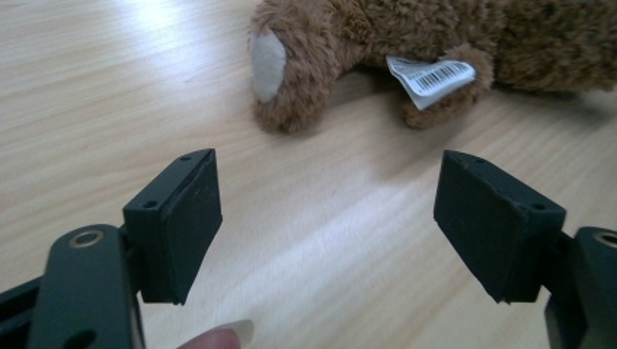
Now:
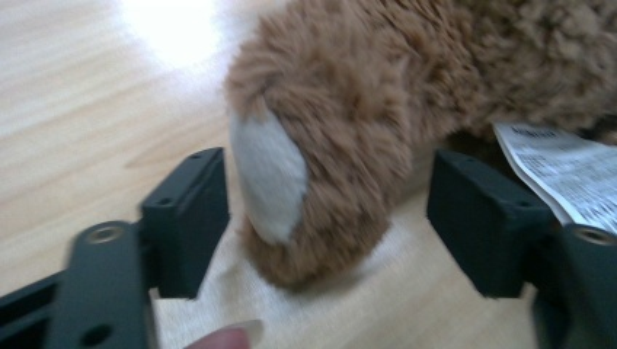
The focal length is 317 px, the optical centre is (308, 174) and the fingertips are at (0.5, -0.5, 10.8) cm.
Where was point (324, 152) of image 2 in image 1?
[293, 44]
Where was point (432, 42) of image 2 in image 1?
[344, 6]
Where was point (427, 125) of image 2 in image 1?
[347, 50]
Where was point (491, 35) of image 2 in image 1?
[372, 4]
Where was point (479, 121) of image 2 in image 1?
[376, 52]
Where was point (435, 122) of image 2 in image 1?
[351, 49]
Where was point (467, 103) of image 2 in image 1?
[367, 39]
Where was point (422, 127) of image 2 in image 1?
[345, 50]
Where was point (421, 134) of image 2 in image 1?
[344, 54]
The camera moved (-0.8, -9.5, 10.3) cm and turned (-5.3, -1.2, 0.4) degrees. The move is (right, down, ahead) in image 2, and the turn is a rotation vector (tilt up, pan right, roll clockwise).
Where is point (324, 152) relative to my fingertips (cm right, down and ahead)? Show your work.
In image 1: (293, 44)
Lens distortion: small
With the camera's turn undone = (293, 44) rotated by (5.3, 1.2, -0.4) degrees = (298, 9)
Parallax in y = 9 - 152 = -143 px
Pixels from centre = 9 - 174 = -165 px
Depth = (focal length * move down - pixels from centre * move ahead) / parallax = (317 * (-9.5) - (-165) * 10.3) / (-143) = (-3011.5 - (-1699.5)) / (-143) = -1312 / (-143) = 9.2 cm
Right of the camera = (x - centre x) * depth / focal length = (324 - 308) * 9.2 / 317 = 0.5 cm
Down from the camera = (y - centre y) * depth / focal length = (152 - 174) * 9.2 / 317 = -0.6 cm
From the fingertips = (right, down, depth) - fingertips = (0.5, -0.6, 9.2) - (0.5, -0.5, 10.8) = (0.0, -0.1, -1.6) cm
Would the fingertips close on that exact spot? yes
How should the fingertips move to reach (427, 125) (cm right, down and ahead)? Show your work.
In image 1: (347, 50)
Lens distortion: small
With the camera's turn undone = (347, 50) rotated by (5.3, 1.2, -0.4) degrees = (355, 14)
Parallax in y = 14 - 125 = -111 px
Pixels from centre = 14 - 174 = -160 px
Depth = (focal length * move down - pixels from centre * move ahead) / parallax = (317 * (-9.5) - (-160) * 10.3) / (-111) = (-3011.5 - (-1648)) / (-111) = -1363.5 / (-111) = 12.3 cm
Right of the camera = (x - centre x) * depth / focal length = (427 - 308) * 12.3 / 317 = 4.6 cm
Down from the camera = (y - centre y) * depth / focal length = (125 - 174) * 12.3 / 317 = -1.9 cm
From the fingertips = (right, down, depth) - fingertips = (4.6, -1.9, 12.3) - (0.5, -0.5, 10.8) = (4.1, -1.4, 1.5) cm
Would the fingertips close on that exact spot? no
